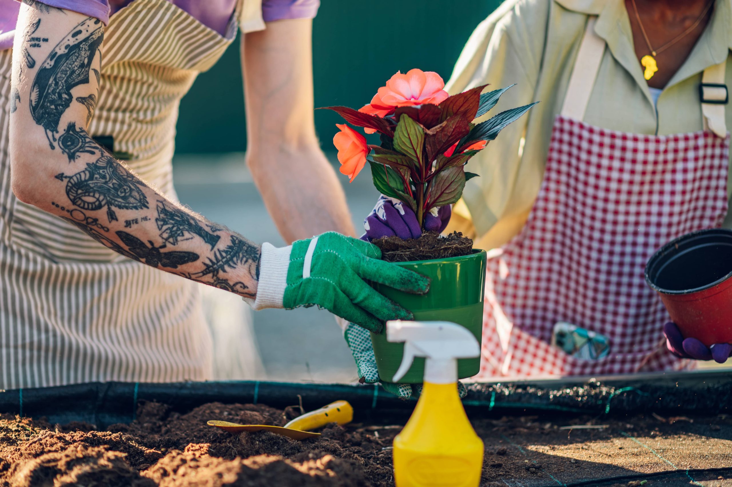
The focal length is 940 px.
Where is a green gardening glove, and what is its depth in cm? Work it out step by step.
Location: (334, 280)
Edges: (260, 269), (425, 291)
Size in the image = √((425 − 260)² + (291 − 269)²) = 166 px
Real size ≈ 19.8 cm
Depth = focal length × real size / size in the image = 940 × 19.8 / 166 = 112.1 cm
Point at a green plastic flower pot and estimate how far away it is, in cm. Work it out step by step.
Location: (437, 306)
Edges: (386, 379), (482, 250)
Size in the image = √((482 − 386)² + (379 − 250)²) = 161 px
Real size ≈ 18.3 cm
Depth = focal length × real size / size in the image = 940 × 18.3 / 161 = 106.8 cm
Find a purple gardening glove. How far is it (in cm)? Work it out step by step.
Location: (402, 220)
Edges: (364, 222), (449, 218)
Size in the image = √((449 − 364)² + (222 − 218)²) = 85 px
Real size ≈ 10.5 cm
Depth = focal length × real size / size in the image = 940 × 10.5 / 85 = 116.1 cm
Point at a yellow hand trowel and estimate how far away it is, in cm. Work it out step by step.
Location: (298, 422)
Edges: (209, 425), (353, 415)
Size in the image = √((353 − 209)² + (425 − 415)²) = 144 px
Real size ≈ 18.8 cm
Depth = focal length × real size / size in the image = 940 × 18.8 / 144 = 122.7 cm
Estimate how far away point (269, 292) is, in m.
1.14
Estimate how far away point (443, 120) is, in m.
1.06
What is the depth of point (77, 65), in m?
1.11
